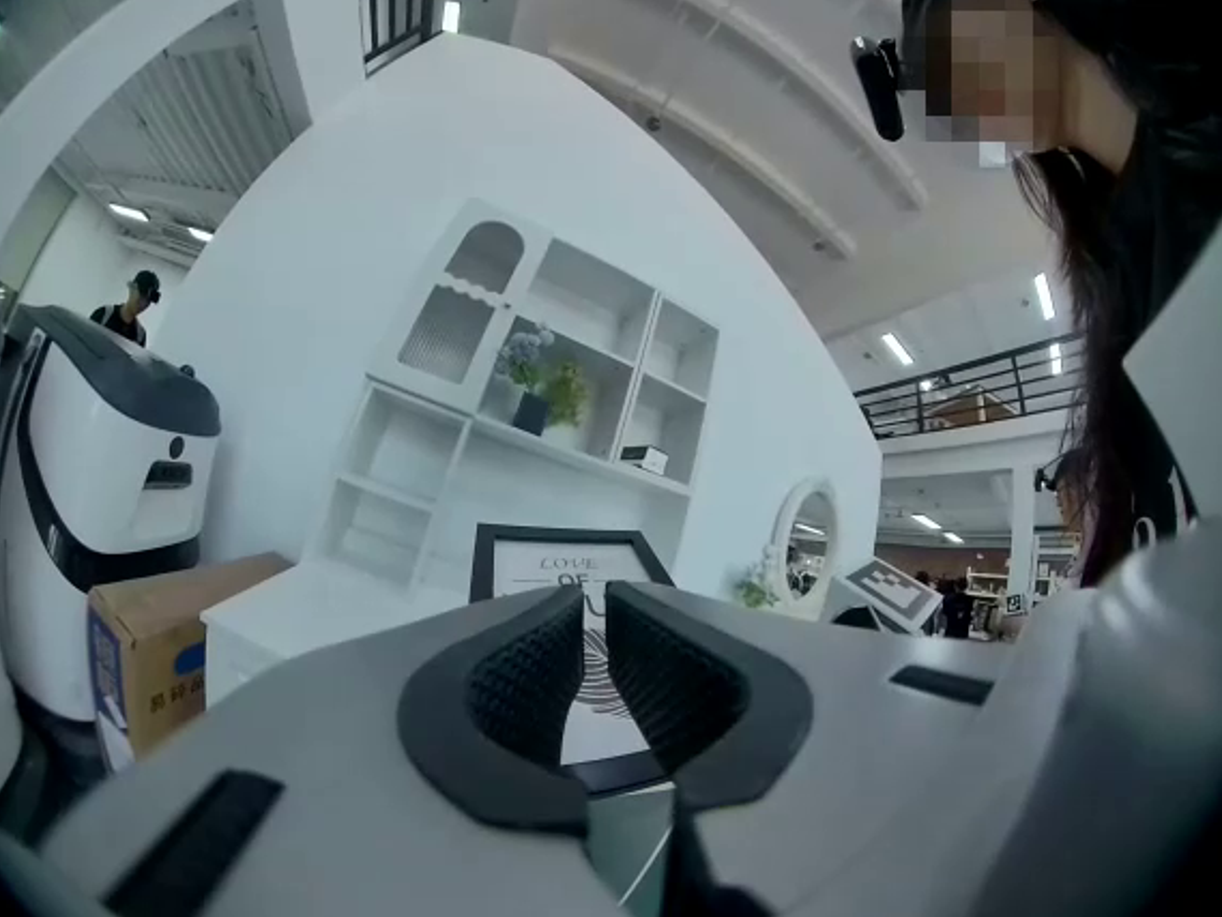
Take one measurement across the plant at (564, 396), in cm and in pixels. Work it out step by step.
Real size ≈ 20.7 cm
Opposite edges: (564, 361), (564, 424)
Apparent size = 424 - 361 = 63 px
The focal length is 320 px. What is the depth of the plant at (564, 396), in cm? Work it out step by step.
Depth = focal length * real size / apparent size = 320 * 20.7 / 63 = 105.1 cm
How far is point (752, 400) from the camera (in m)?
1.54
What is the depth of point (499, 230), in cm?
90.6
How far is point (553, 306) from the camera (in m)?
1.21
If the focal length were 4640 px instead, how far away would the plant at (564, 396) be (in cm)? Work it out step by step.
Depth = focal length * real size / apparent size = 4640 * 20.7 / 63 = 1524.6 cm
